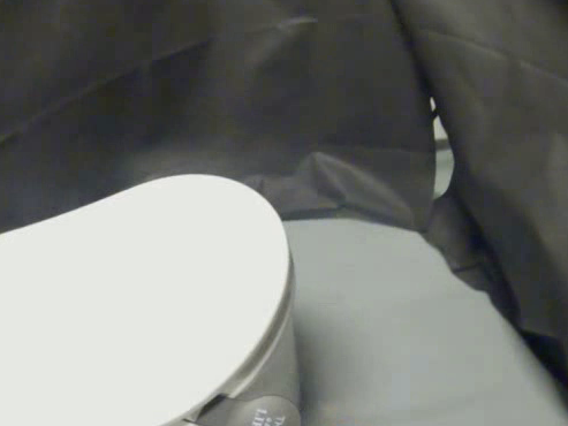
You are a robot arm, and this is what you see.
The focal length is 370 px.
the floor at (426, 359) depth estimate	0.60 m
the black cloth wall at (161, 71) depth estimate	0.79 m
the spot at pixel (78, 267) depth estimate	0.35 m
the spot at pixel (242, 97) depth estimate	0.87 m
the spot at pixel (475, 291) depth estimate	0.71 m
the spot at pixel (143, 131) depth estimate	0.89 m
